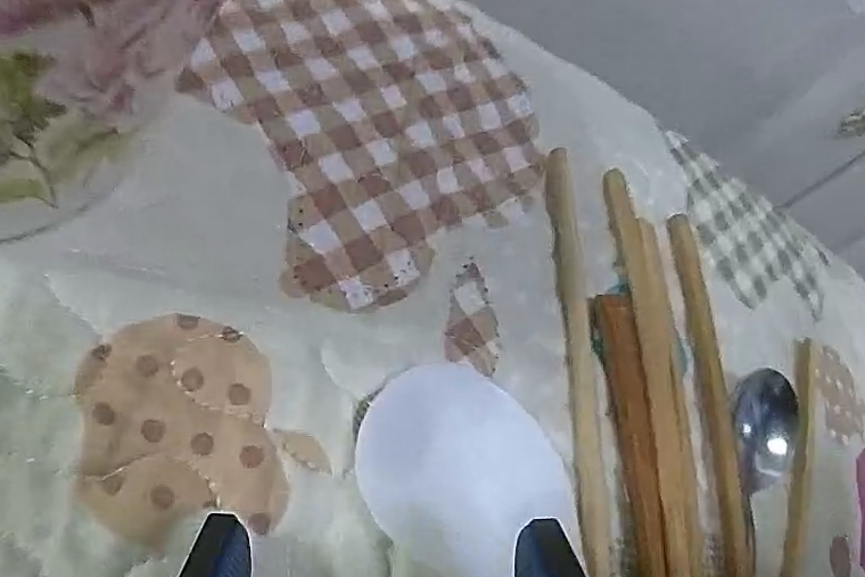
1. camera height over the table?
13.6cm.
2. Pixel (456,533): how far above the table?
0.0cm.
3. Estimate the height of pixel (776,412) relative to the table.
1.5cm.
